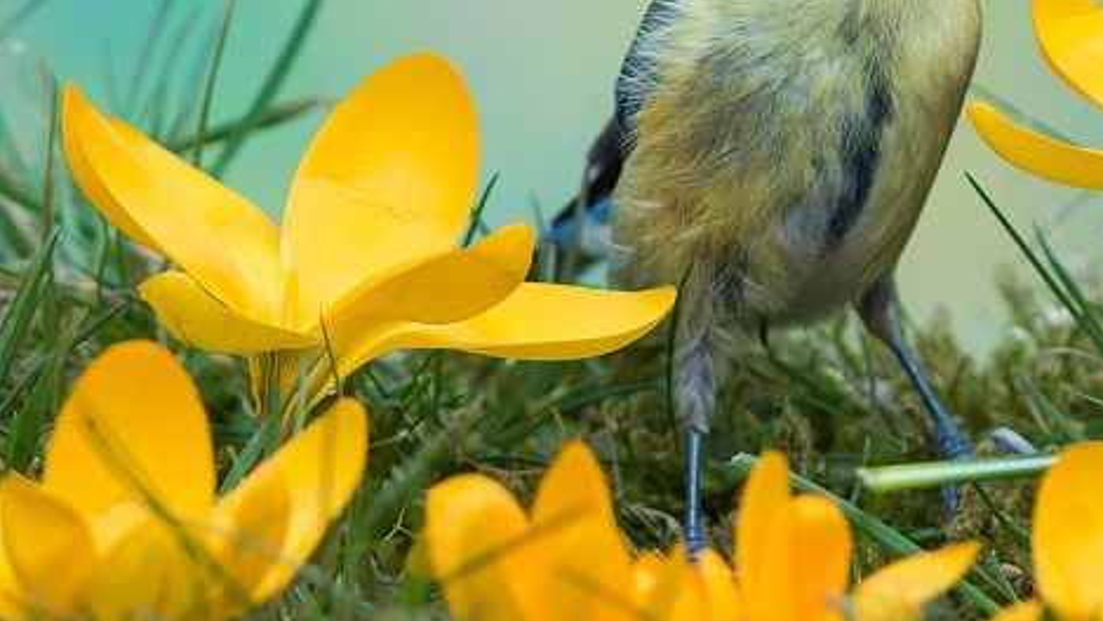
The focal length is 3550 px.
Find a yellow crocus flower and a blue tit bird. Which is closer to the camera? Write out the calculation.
Yellow crocus flower: at (344, 241), depth ≈ 34.7 cm
Blue tit bird: at (805, 57), depth ≈ 43.2 cm
Comparison: 34.7 < 43.2
Answer: yellow crocus flower
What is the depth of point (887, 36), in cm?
43.3
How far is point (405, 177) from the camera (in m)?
0.353
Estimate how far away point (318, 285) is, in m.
0.343
